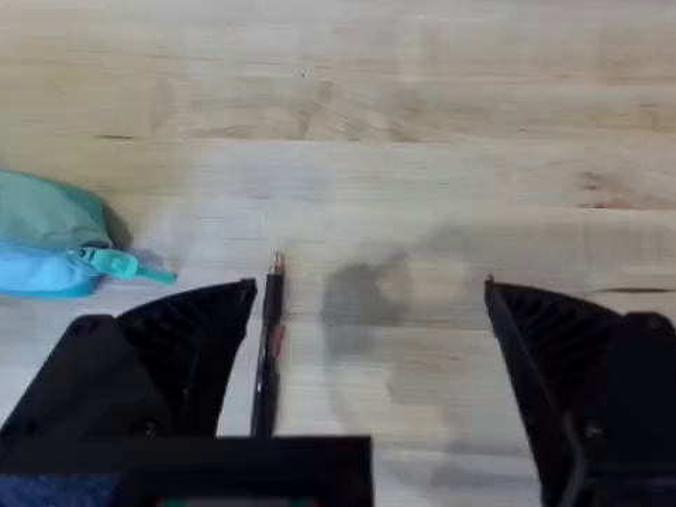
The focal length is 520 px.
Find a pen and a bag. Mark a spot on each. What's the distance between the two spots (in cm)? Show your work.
Pen: at (266, 351), depth ≈ 38.2 cm
Bag: at (6, 241), depth ≈ 31.8 cm
Gap across the image ≈ 17.0 cm
Depth gap = 38.2 − 31.8 = 6.4 cm
Distance = √(gap across the image² + depth gap²) = √(17.0² + 6.4²) = 18.2 cm
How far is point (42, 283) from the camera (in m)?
0.362
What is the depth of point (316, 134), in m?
0.394
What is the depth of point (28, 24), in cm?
41.6
